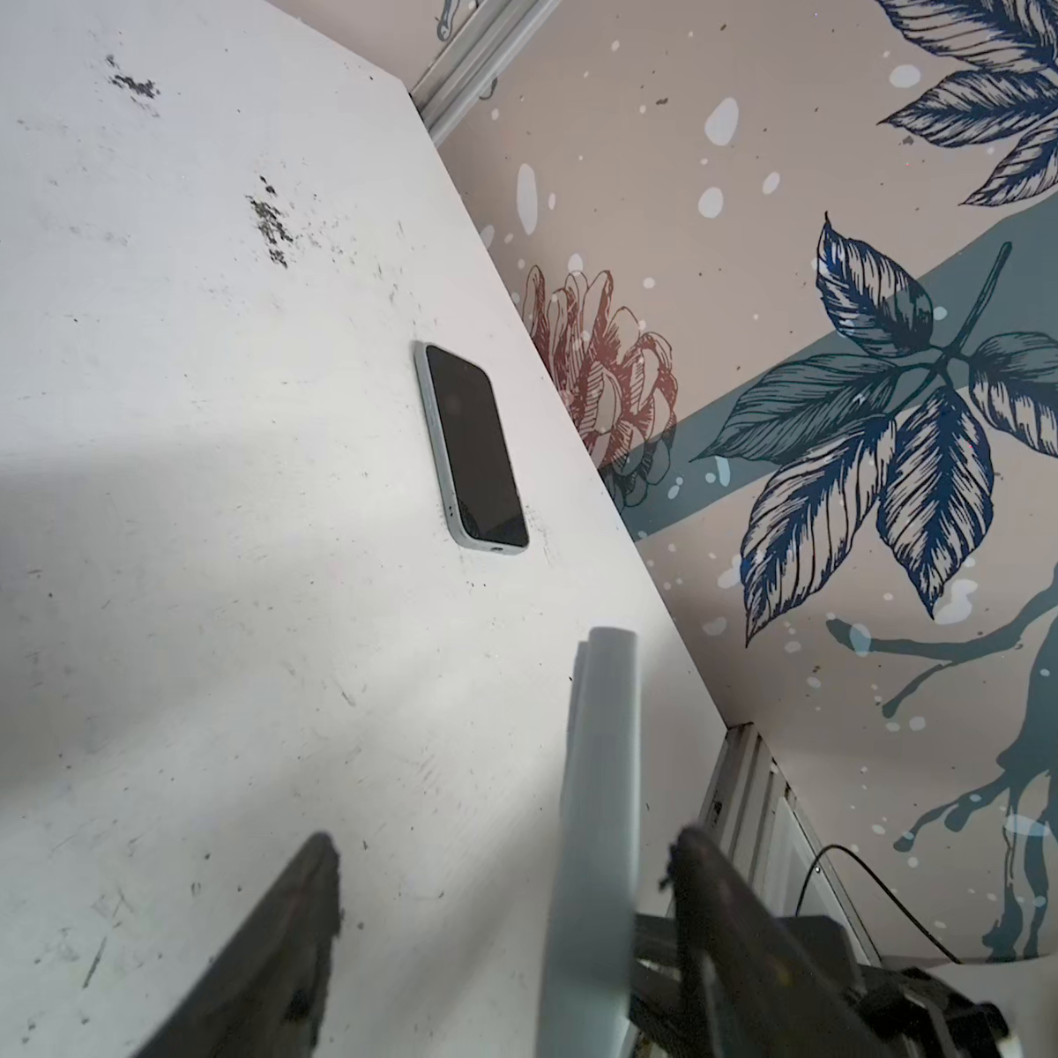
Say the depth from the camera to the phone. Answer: Approx. 42.3 centimetres.
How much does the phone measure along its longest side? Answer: Approx. 14.9 centimetres.
